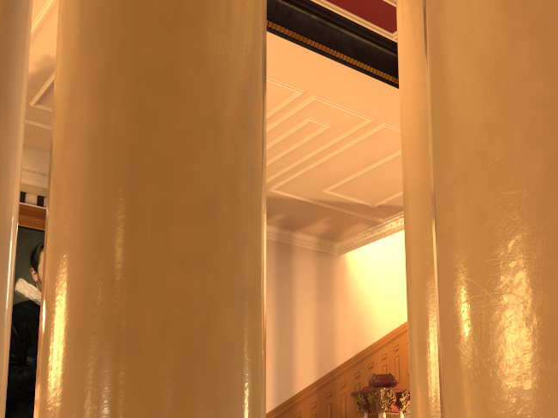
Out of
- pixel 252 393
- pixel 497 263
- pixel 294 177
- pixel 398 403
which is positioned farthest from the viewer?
pixel 294 177

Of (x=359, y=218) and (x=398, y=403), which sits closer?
(x=398, y=403)

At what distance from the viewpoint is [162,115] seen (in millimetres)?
1133

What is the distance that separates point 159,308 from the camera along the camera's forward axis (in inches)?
40.4

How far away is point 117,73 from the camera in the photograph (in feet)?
3.80

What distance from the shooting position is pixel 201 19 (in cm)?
121

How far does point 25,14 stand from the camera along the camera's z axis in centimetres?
475

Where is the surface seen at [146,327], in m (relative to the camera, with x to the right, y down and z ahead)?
(-0.18, 0.16, 1.01)

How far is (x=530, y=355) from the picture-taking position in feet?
1.34

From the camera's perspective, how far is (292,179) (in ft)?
34.0

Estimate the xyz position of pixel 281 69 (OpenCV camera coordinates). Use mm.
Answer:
(9, -1369, 7890)

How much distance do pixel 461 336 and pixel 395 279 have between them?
13.2 meters

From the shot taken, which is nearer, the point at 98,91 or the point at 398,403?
the point at 98,91

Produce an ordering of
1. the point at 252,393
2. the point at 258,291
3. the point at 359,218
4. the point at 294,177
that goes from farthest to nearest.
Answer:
the point at 359,218 → the point at 294,177 → the point at 258,291 → the point at 252,393

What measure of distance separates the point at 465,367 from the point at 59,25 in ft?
3.44

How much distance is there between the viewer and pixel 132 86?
45.2 inches

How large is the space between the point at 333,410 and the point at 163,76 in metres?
11.1

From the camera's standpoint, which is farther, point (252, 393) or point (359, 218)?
point (359, 218)

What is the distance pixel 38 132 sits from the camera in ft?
29.8

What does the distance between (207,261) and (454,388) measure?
2.10ft

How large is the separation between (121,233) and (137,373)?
202 millimetres

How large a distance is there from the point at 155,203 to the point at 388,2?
19.5 feet

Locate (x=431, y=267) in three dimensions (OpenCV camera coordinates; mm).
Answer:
(336, 126, 1622)
